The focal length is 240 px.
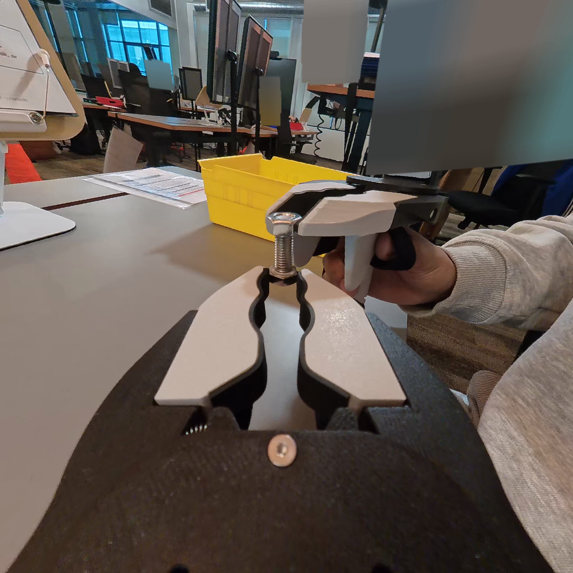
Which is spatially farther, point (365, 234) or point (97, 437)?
point (365, 234)

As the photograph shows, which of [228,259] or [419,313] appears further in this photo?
[228,259]

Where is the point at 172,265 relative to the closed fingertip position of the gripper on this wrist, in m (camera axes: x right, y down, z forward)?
(-0.151, -0.018, 0.177)

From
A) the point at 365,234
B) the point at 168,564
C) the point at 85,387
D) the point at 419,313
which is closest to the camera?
the point at 168,564

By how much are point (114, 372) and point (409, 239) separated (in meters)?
0.24

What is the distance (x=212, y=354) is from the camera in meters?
0.08

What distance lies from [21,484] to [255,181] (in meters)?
0.36

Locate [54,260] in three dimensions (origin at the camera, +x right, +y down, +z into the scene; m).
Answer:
(-0.286, -0.033, 0.296)

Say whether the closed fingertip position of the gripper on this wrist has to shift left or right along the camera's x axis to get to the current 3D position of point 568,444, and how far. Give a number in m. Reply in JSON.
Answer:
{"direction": "right", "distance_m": 0.173}

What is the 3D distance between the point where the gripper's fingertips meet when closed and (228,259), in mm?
227

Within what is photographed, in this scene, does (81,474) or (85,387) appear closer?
(81,474)

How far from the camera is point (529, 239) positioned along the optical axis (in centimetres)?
24.3

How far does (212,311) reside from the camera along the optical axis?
9.4 cm

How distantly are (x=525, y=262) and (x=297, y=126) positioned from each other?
15.573ft

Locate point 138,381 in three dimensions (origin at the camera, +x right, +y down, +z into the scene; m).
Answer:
(-0.042, 0.027, 0.068)

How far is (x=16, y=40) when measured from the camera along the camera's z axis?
0.27 m

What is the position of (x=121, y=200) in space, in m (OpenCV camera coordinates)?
(-0.333, -0.173, 0.486)

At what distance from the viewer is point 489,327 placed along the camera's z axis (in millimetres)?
1530

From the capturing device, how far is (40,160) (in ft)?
11.10

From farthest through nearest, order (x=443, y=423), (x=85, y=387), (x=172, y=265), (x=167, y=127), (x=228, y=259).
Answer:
(x=167, y=127), (x=228, y=259), (x=172, y=265), (x=85, y=387), (x=443, y=423)

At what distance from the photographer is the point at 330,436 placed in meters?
0.05

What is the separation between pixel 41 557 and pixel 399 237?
0.18m

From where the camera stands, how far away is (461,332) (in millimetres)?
1449

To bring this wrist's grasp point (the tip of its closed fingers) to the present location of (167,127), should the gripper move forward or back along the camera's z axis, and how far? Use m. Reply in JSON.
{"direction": "forward", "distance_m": 1.794}

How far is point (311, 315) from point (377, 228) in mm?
67

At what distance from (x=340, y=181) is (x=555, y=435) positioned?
226 millimetres

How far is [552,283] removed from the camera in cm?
23.1
